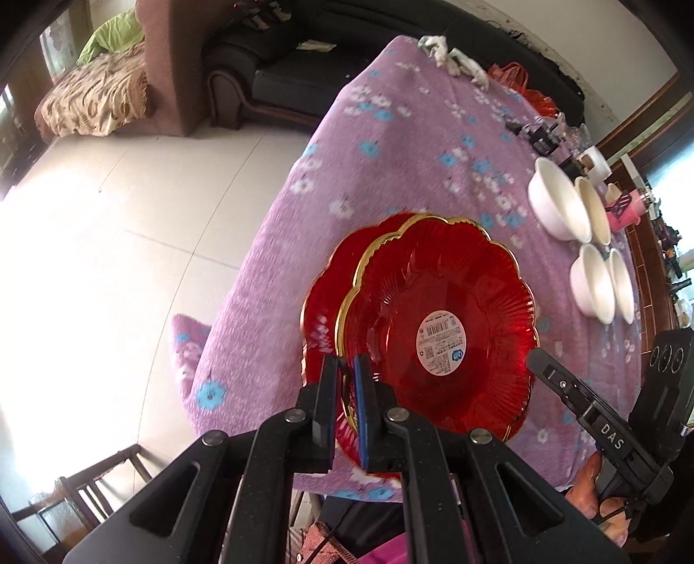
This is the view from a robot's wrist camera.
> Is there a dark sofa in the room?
Yes, there is a dark sofa beyond the table.
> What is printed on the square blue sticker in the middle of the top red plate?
The sticker is round and mostly white.
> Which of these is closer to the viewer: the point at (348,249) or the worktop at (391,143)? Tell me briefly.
The point at (348,249), it seems.
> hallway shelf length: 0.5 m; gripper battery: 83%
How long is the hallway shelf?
The hallway shelf is 0.5 m long.
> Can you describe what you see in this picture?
Your grippers are reaching over a table with a purple floral cloth, which holds red gold-rimmed dishes, white bowls and some clutter, with a dark sofa and a pale tiled floor beyond.
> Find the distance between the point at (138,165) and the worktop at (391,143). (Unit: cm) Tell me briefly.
Roughly 140.5 centimeters.
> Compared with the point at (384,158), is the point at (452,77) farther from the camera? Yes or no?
Yes.
